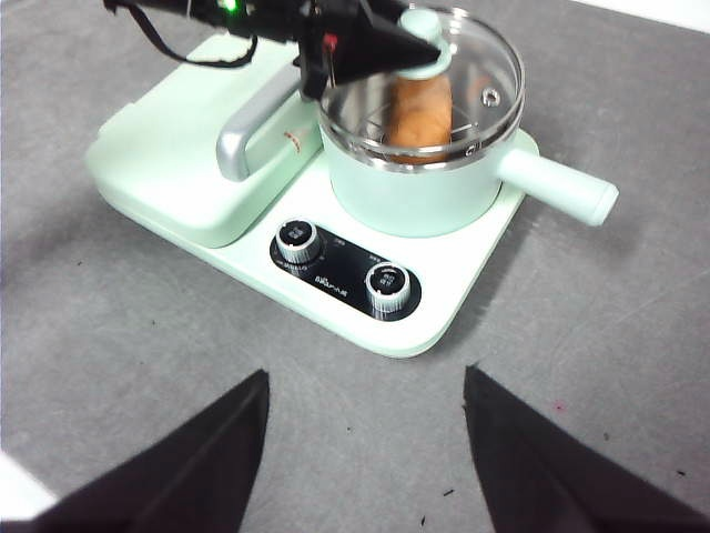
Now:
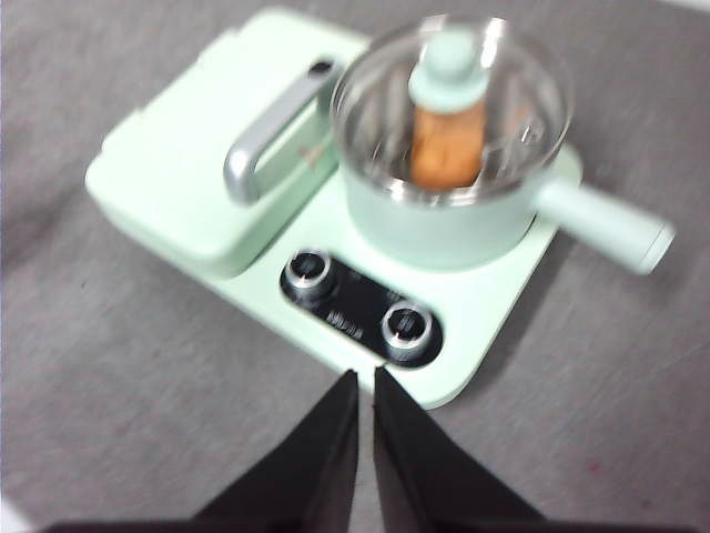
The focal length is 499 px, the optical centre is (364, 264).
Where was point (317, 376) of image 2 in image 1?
[307, 337]
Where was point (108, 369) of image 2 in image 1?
[106, 338]
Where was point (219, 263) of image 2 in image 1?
[212, 234]
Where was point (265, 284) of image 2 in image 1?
[257, 252]
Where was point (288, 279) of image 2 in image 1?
[279, 245]
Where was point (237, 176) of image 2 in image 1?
[230, 153]
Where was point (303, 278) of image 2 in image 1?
[292, 245]
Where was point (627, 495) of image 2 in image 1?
[588, 429]
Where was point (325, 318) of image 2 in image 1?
[313, 279]
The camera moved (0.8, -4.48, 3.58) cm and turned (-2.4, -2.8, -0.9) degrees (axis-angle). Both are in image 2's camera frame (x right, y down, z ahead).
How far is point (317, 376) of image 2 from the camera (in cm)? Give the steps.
Match in image 1: (307, 337)
Lens distortion: small
Corrected for the turn = (307, 337) rotated by (2.4, 2.8, 0.9) degrees = (331, 315)
Parallax in y = 315 - 376 = -61 px
Pixels from centre = 315 - 264 = 51 px
Depth = (focal length * move down - pixels from centre * move ahead) / parallax = (499 * (-4.48) - 51 * 3.58) / (-61) = (-2235.52 - 182.58) / (-61) = -2418.1 / (-61) = 39.6 cm
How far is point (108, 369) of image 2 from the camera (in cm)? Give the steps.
Match in image 1: (106, 338)
Lens distortion: small
Corrected for the turn = (106, 338) rotated by (2.4, 2.8, 0.9) degrees = (136, 312)
Parallax in y = 312 - 369 = -57 px
Pixels from centre = 312 - 264 = 48 px
Depth = (focal length * move down - pixels from centre * move ahead) / parallax = (499 * (-4.48) - 48 * 3.58) / (-57) = (-2235.52 - 171.84) / (-57) = -2407.36 / (-57) = 42.2 cm
